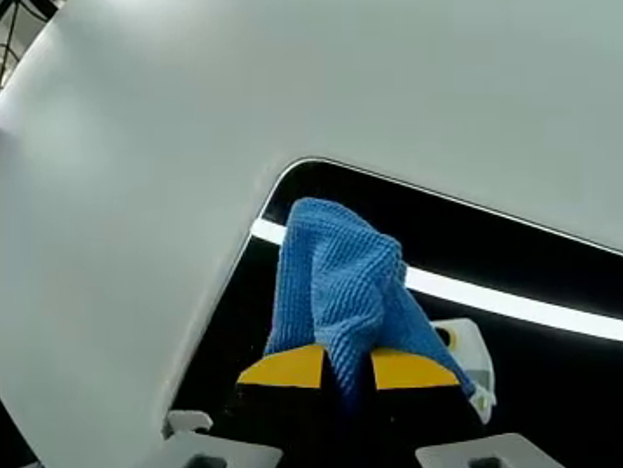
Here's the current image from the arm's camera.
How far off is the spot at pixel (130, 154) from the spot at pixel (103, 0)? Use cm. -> About 32.4 cm, straight-line.
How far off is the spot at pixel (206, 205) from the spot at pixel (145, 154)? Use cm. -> About 6.9 cm, straight-line.
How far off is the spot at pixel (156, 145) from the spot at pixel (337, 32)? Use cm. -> About 13.5 cm, straight-line.
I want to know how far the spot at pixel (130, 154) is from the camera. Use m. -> I'd estimate 0.223 m.
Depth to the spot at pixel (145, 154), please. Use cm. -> That's 21.7 cm.
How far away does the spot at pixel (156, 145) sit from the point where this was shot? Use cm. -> That's 21.6 cm.
